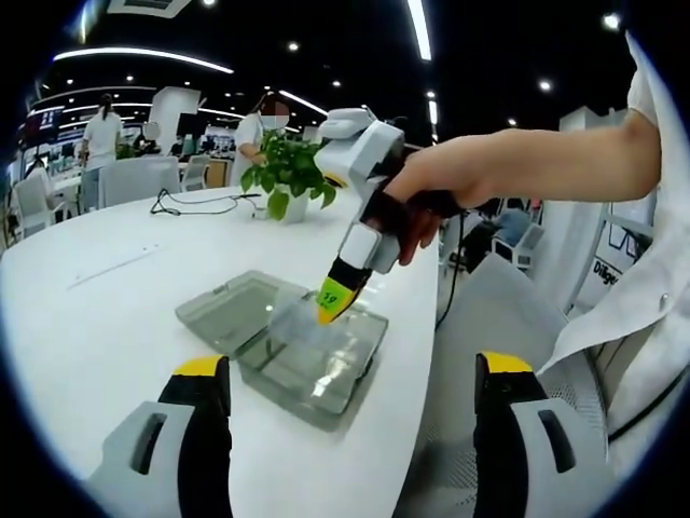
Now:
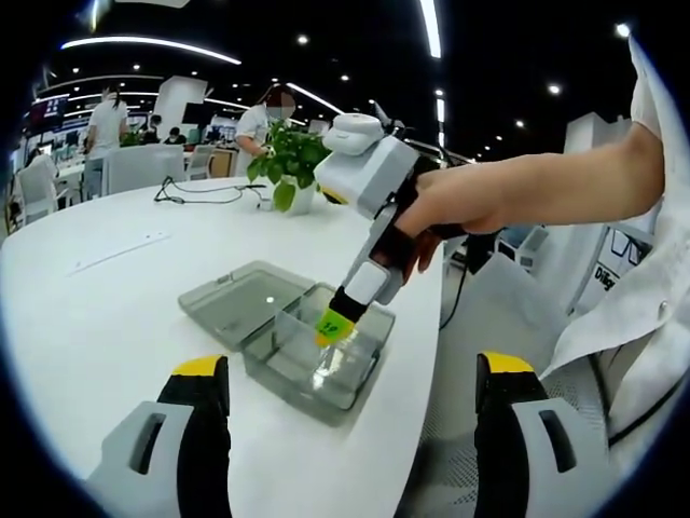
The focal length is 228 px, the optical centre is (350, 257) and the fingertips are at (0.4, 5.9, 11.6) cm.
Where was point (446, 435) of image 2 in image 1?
[446, 438]
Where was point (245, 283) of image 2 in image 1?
[240, 293]
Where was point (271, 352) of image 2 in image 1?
[266, 360]
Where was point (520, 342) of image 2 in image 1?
[518, 343]
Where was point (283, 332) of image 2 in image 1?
[277, 341]
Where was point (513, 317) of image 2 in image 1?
[510, 318]
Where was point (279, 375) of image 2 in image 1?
[274, 382]
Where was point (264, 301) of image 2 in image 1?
[262, 310]
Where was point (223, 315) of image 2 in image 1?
[220, 325]
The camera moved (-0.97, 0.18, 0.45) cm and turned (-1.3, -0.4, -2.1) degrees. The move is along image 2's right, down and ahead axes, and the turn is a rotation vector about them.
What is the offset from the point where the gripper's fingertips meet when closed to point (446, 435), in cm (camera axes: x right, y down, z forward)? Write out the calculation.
In image 1: (446, 438)
Lens distortion: too large to triangulate
Estimated depth ≈ 17.2 cm
Right of the camera ≈ 10.4 cm
Down from the camera ≈ 19.1 cm
Offset = (right, down, depth) - fingertips = (10.4, 19.1, 17.2) - (0.4, 5.9, 11.6) = (10.0, 13.2, 5.6) cm
Would closing now pinch that exact spot? no
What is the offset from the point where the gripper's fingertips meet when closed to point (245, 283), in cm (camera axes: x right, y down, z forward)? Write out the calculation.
In image 1: (240, 293)
Lens distortion: small
Corrected for the turn = (240, 293) rotated by (1.3, 0.4, 2.1) degrees = (241, 284)
Disparity in x = 241 - 245 = -4 px, too small to triangulate
Estimated depth ≈ 29.9 cm
Right of the camera ≈ -15.0 cm
Down from the camera ≈ 3.6 cm
Offset = (right, down, depth) - fingertips = (-15.0, 3.6, 29.9) - (0.4, 5.9, 11.6) = (-15.4, -2.3, 18.3) cm
Would closing now pinch that exact spot? no
